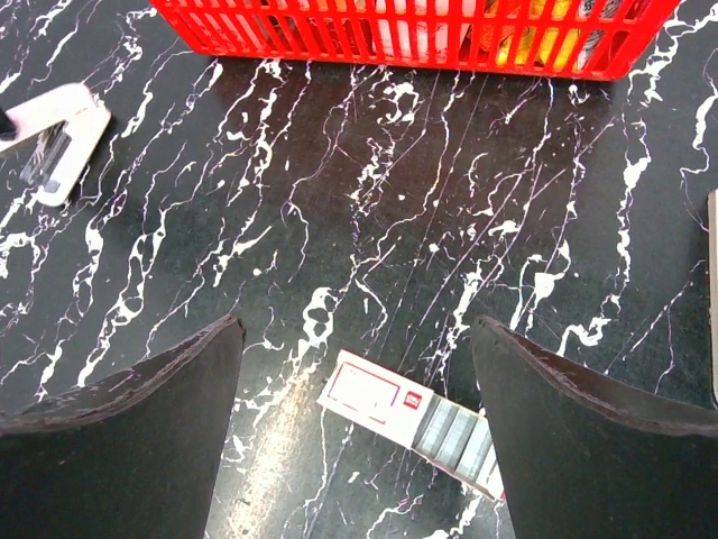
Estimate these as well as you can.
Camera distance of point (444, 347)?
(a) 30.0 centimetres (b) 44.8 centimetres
(a)
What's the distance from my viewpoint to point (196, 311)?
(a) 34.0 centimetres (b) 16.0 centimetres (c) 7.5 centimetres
(a)
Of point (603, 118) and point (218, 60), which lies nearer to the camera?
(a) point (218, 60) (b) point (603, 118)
(b)
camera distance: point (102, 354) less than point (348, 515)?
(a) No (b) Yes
(a)
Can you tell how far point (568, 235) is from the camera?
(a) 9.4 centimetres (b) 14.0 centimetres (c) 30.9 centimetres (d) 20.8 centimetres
(c)
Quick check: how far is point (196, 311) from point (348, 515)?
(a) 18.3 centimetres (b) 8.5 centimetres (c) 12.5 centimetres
(a)
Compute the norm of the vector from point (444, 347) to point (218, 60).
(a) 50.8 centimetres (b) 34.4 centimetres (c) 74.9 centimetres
(b)
